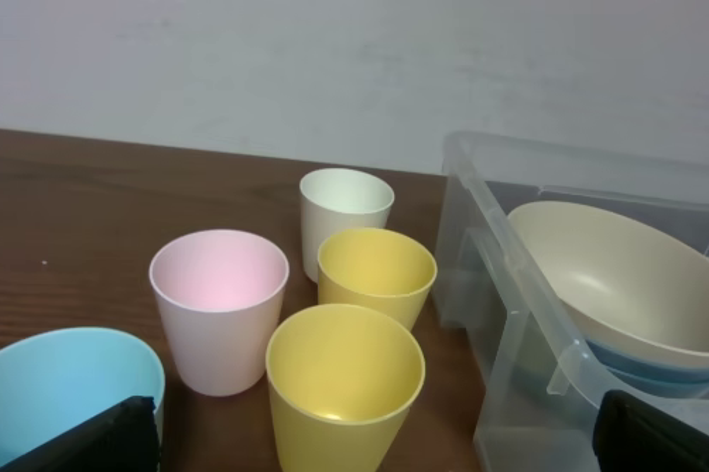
If a bug swapped left and right in a detector, which object would it wrongly call the right one, the pink cup seen at (218, 270) or the white cup seen at (346, 197)?
the pink cup
Suppose each object is pasted where the other one was. Is the white cup seen at (346, 197) now to the right or left of the blue cup seen at (68, 372)?
left
Measuring horizontal pixel position from the image's left edge, is the blue cup seen at (68, 372) farther from that edge than the pink cup seen at (218, 270)?
no
With scissors working up from the picture's bottom, which of the pink cup seen at (218, 270) or the white cup seen at (346, 197) do they reach first?
the pink cup
